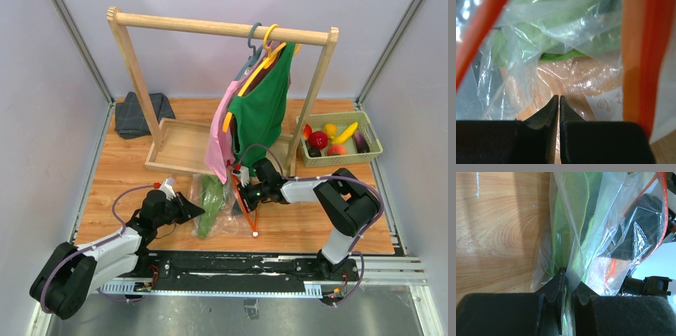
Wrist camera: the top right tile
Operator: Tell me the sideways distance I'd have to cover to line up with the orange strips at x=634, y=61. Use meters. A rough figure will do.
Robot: Right: 0.06 m.
